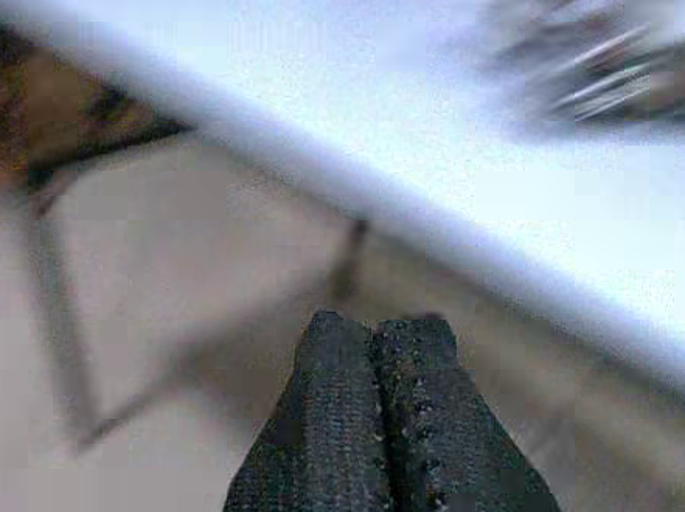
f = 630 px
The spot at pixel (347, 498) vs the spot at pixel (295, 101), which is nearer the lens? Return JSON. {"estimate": "spot at pixel (347, 498)"}
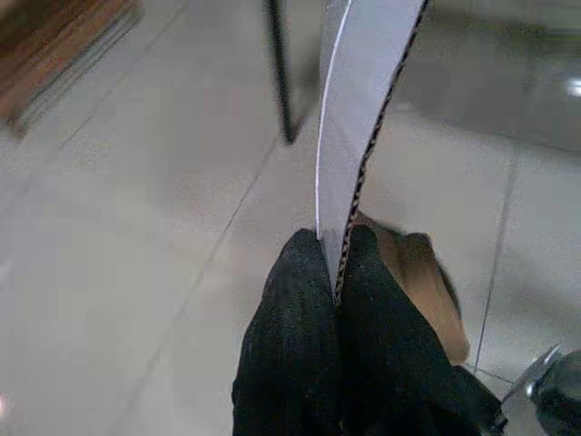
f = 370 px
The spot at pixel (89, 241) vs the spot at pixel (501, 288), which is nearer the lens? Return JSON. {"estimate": "spot at pixel (501, 288)"}
